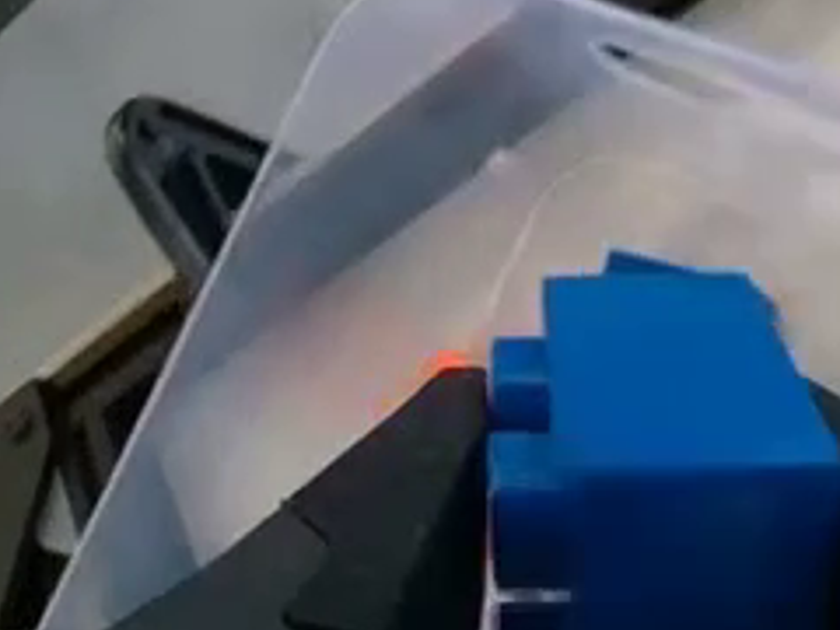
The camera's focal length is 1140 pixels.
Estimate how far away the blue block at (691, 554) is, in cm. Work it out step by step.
Actual size: about 2.5 cm
Edges: (490, 546), (837, 560)
Apparent size = sqrt((837 - 490)^2 + (560 - 546)^2) = 347 px
Depth = focal length * actual size / apparent size = 1140 * 2.5 / 347 = 8.2 cm
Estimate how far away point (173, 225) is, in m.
0.272
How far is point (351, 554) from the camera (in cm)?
7.0
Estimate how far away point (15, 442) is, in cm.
30.0
